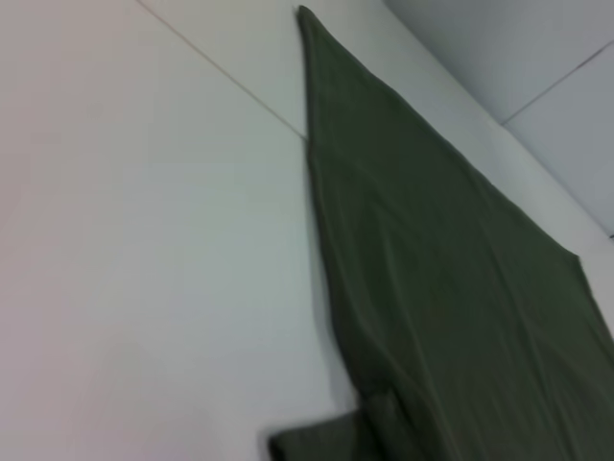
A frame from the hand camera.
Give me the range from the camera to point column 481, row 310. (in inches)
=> I'd say 18.1 in.
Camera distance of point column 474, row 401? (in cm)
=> Around 36.3 cm.
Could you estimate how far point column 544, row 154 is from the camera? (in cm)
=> It's about 108.2 cm away.
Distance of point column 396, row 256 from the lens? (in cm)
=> I'd estimate 40.1 cm.
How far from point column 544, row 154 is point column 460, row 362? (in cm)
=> Looks like 81.5 cm.
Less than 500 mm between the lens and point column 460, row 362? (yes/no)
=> Yes
